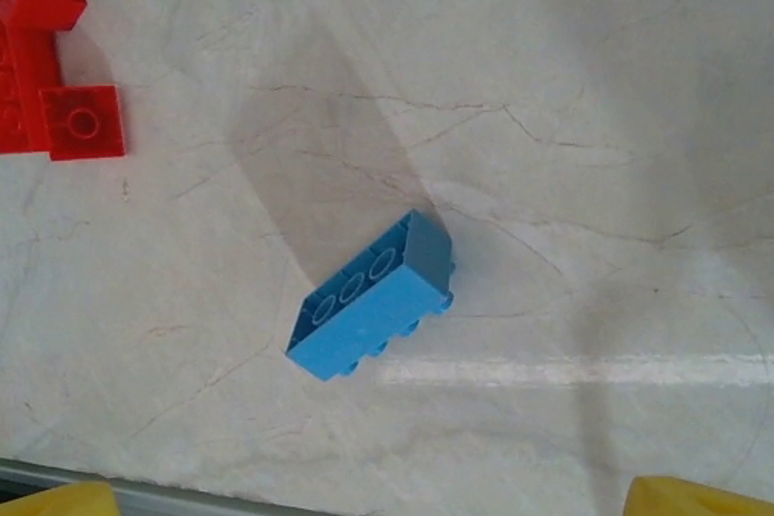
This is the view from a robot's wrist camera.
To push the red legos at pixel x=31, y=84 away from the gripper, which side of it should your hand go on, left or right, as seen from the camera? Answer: Right.
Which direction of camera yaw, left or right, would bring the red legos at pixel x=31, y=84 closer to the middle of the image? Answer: Left.
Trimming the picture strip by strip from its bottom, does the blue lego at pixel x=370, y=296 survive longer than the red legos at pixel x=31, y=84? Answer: No.
